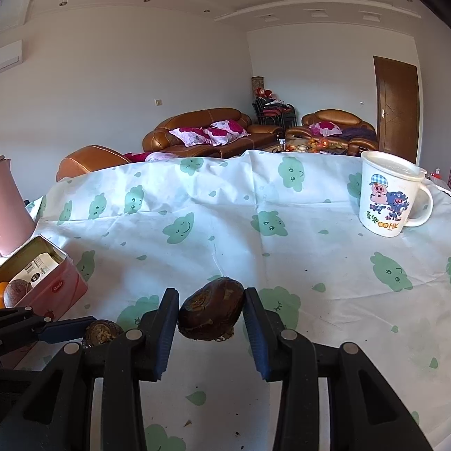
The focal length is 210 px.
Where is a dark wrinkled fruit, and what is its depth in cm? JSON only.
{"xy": [209, 314], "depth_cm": 10.2}
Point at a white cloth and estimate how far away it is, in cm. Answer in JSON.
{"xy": [192, 226], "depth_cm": 29.5}
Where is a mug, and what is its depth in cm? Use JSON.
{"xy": [384, 218], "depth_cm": 20.4}
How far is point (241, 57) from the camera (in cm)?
314.2
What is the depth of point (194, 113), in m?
2.715
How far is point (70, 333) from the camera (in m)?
0.140
